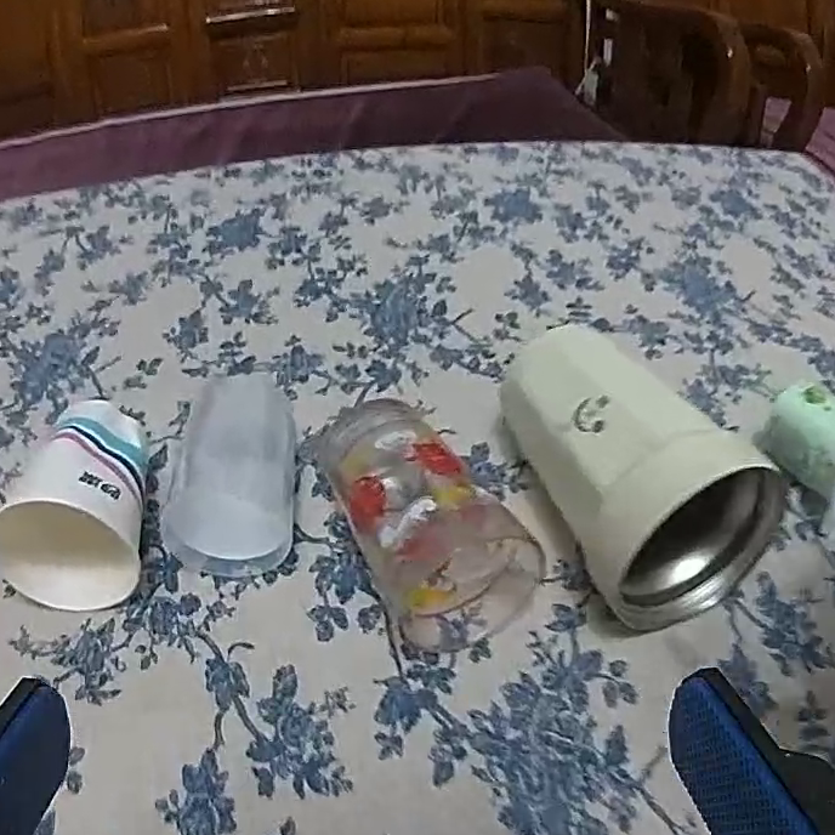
> Moving sideways at a steady speed, the white paper cup at (64,535) would exit the picture slowest by heading which way, right or left?
right
> Were the wrist camera rolled upside down about its lens axis, would the green cup at (806,437) show up to the left or right of the white paper cup at (64,535)?
left
> After a 180-degree roll of the camera about its lens axis, is the frosted plastic cup at (233,481) pictured to the left or right of the green cup at (806,437)?
right
